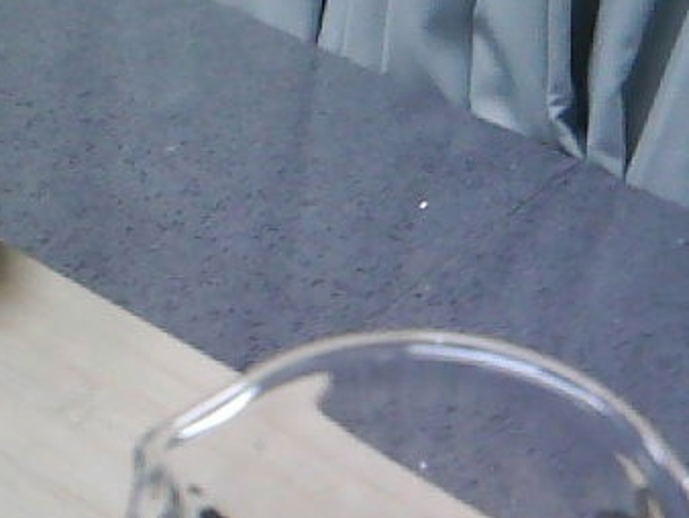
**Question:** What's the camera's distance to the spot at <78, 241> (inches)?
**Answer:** 17.2 in

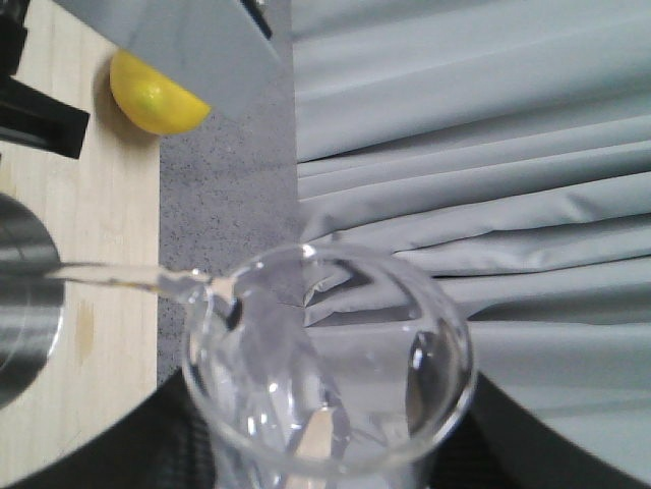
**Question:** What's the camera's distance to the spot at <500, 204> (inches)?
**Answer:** 23.8 in

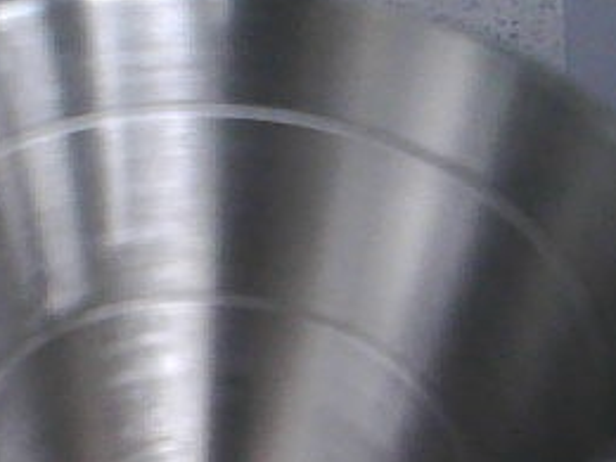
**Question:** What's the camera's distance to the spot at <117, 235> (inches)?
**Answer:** 3.9 in

